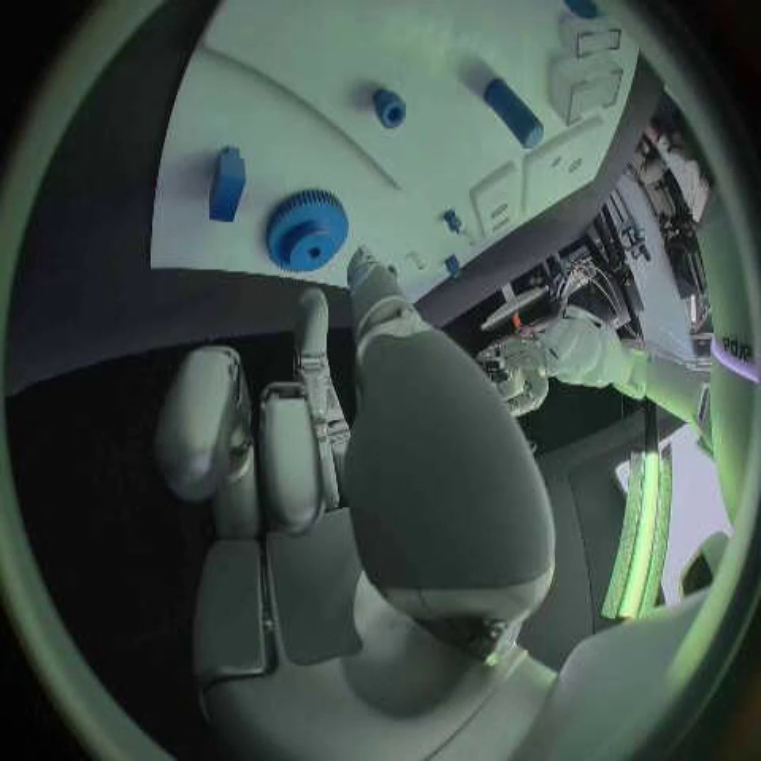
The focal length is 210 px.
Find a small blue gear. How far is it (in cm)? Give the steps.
Position in the image: (308, 229)
Endpoints: (307, 191), (307, 270)
Span in the image = 270 - 191 = 79 px
Physical span ≈ 4.6 cm
Depth = focal length · physical span / span in the image = 210 · 4.6 / 79 = 12.2 cm
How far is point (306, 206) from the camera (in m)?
0.111
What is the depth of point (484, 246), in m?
0.293
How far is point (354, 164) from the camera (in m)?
0.108
